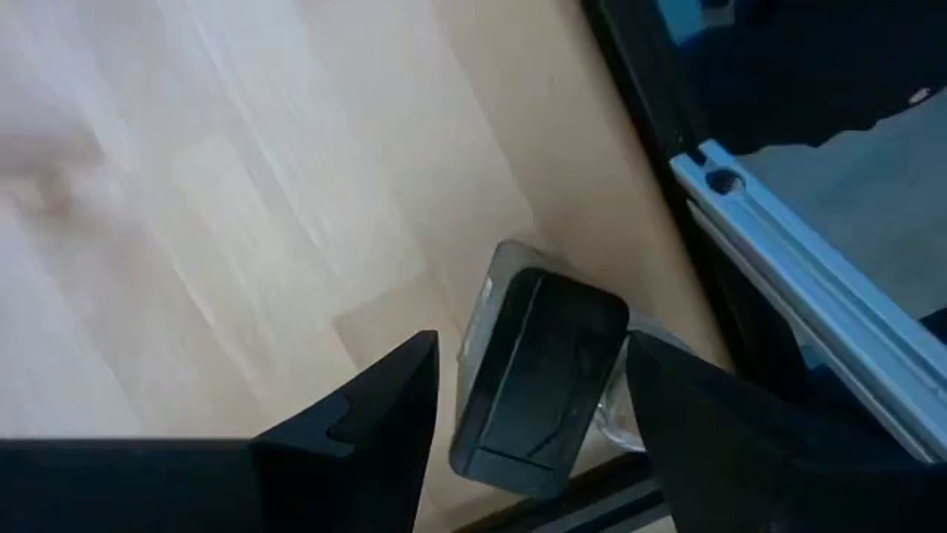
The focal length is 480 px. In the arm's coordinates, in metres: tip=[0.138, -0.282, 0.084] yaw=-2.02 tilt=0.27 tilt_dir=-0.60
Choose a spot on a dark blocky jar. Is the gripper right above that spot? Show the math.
Dark blocky jar: at (534, 381)
Where the gripper would land: (516, 344)
Offset right in the image ≈ 0.006 m
Offset up in the image ≈ -0.009 m
Image right, in the arm's axes = (cos(yaw), sin(yaw)) = (cos(-2.02), sin(-2.02)) = (-0.434, -0.901)
Image up, in the arm's axes = (-sin(yaw), cos(yaw)) = (0.901, -0.434)
Move = offset right × image right + offset up × image up = 0.006 × (-0.434, -0.901) + (-0.009) × (0.901, -0.434) = (-0.011, -0.002) m
Target = tip + move = (0.138, -0.282) + (-0.011, -0.002) = (0.127, -0.284) m
Length of the move = √((-0.011)² + (-0.002)²) = 0.011 m
Lined up (within 0.02 m)? 0.011 < 0.02, so yes
